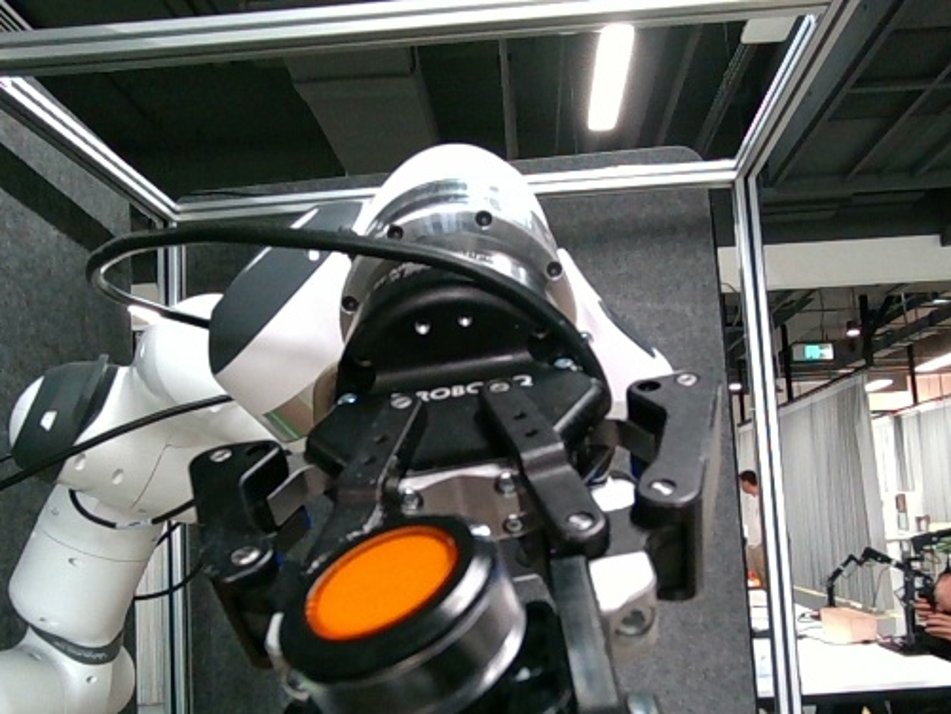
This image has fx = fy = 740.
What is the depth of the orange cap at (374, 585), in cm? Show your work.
Real size ~ 2.5 cm
Opposite edges: (305, 620), (457, 545)
Size in pixels = sqrt((457 - 305)**2 + (620 - 545)**2) = 169 px
Depth = focal length * real size / size in pixels = 740 * 2.5 / 169 = 10.9 cm
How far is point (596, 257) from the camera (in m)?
1.550
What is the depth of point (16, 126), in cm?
113.7
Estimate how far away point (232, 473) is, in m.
0.179
